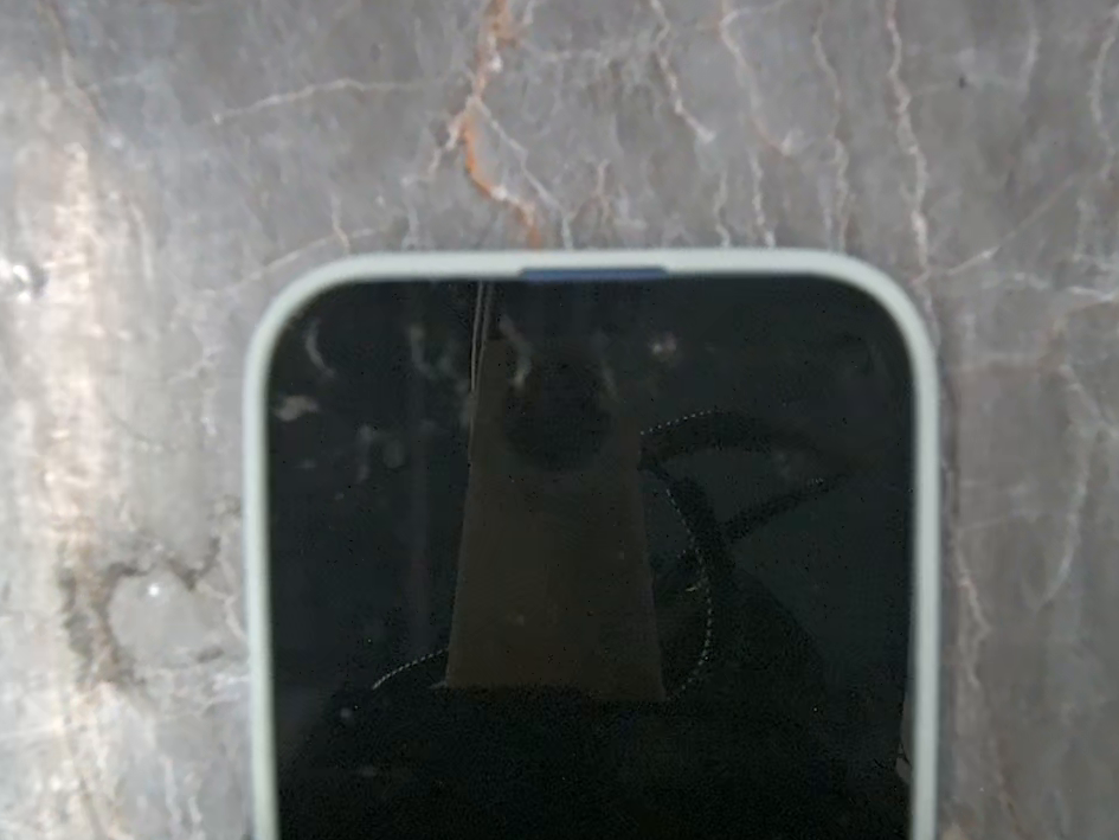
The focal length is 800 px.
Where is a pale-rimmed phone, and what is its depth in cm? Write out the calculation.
Position in the image: (595, 574)
Opposite edges: (253, 722), (936, 722)
Size in the image = 936 - 253 = 683 px
True size: about 7.5 cm
Distance from the camera = focal length * true size / size in the image = 800 * 7.5 / 683 = 8.8 cm
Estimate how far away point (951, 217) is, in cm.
9.8
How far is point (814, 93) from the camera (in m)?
0.097
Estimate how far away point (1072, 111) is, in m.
0.098
